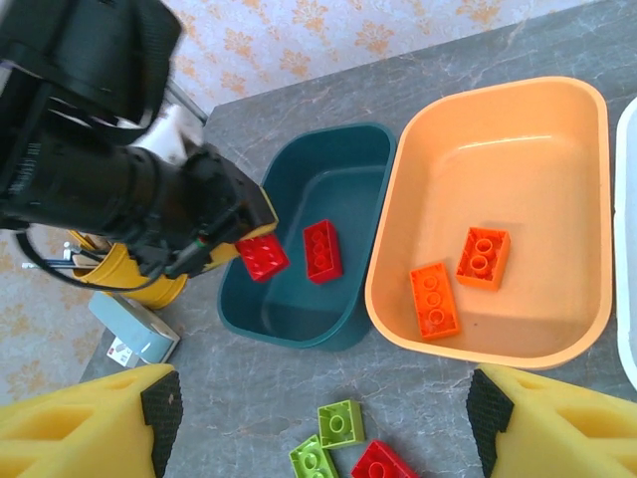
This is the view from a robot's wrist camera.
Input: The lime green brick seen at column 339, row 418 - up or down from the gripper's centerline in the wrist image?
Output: To face the lime green brick seen at column 339, row 418 head-on, the arm should shift in its camera frame down.
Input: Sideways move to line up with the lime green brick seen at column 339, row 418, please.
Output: To be in line with the lime green brick seen at column 339, row 418, the fingertips should slide 0.6 inches right.
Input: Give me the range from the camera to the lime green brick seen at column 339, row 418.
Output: The depth of the lime green brick seen at column 339, row 418 is 12.9 inches.
